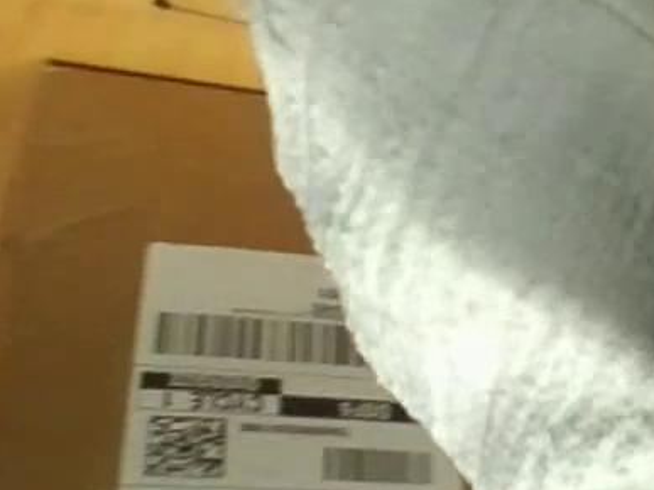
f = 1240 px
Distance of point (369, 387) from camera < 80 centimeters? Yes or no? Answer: Yes.
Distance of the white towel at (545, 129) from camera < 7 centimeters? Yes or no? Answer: No.
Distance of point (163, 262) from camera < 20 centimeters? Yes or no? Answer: No.
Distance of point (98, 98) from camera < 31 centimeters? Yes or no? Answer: No.
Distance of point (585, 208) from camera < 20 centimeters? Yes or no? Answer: Yes.
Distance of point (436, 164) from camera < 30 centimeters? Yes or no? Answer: Yes.
